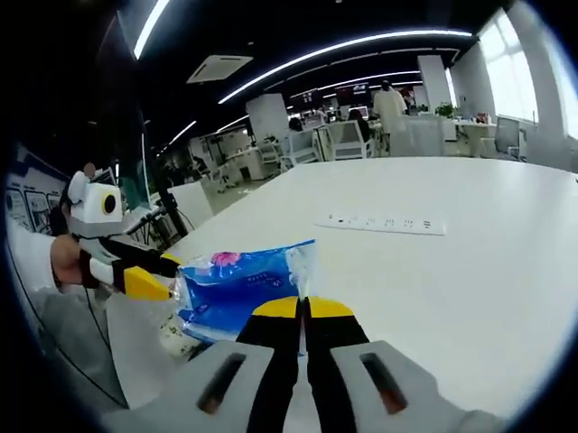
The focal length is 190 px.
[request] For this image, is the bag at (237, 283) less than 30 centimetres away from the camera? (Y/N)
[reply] Y
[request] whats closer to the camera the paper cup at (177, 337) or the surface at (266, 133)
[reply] paper cup at (177, 337)
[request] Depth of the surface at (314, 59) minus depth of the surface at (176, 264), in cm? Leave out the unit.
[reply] 361.3
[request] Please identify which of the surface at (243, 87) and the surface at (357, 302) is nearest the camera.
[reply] surface at (357, 302)
